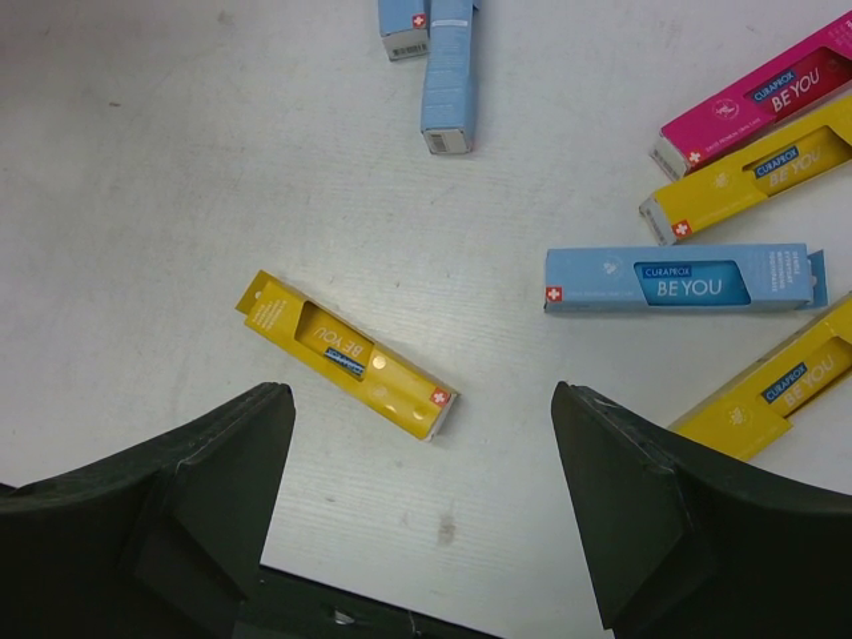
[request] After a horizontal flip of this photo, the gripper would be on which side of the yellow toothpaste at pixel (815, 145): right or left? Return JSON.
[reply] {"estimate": "right"}
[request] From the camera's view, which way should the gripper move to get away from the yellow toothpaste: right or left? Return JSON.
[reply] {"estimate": "left"}
